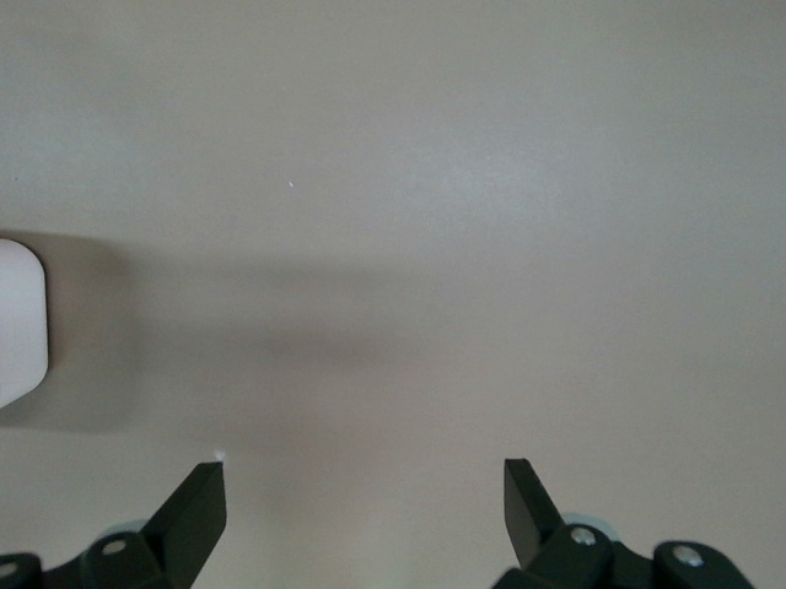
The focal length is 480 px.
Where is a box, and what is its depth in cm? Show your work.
Location: (19, 323)
Edge pixels: (25, 246), (25, 394)
Size in pixels = 394 - 246 = 148 px
True size ≈ 17.8 cm
Depth = focal length × true size / size in pixels = 480 × 17.8 / 148 = 57.7 cm
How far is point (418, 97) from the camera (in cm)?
54.4
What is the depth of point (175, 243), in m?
0.579
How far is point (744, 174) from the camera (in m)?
0.548
